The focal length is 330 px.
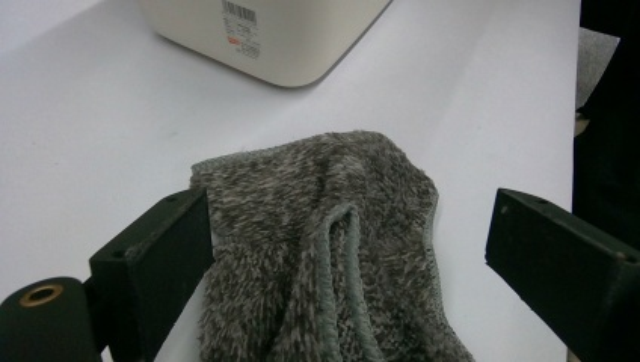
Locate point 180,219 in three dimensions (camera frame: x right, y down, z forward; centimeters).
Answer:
(-3.3, 0.9, 7.7)

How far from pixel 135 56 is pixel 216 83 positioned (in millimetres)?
76

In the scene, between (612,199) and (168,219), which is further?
(612,199)

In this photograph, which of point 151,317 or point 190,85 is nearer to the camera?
point 151,317

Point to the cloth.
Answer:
[332, 227]

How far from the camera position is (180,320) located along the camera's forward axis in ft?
0.518

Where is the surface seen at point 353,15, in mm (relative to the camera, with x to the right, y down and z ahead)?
(25, -125, 247)

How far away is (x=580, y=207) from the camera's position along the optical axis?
31.0 cm

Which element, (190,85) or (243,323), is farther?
(190,85)

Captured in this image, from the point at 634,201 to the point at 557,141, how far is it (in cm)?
10.3

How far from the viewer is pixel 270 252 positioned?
14.3 cm

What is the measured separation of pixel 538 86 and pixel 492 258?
0.795 feet

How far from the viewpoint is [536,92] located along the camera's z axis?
0.878ft

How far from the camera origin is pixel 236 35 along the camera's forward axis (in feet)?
0.719

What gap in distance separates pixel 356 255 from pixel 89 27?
315 millimetres

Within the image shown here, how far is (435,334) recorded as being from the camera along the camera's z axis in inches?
4.99

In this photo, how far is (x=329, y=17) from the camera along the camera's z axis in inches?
8.12

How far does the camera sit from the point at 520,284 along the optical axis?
3.38 inches
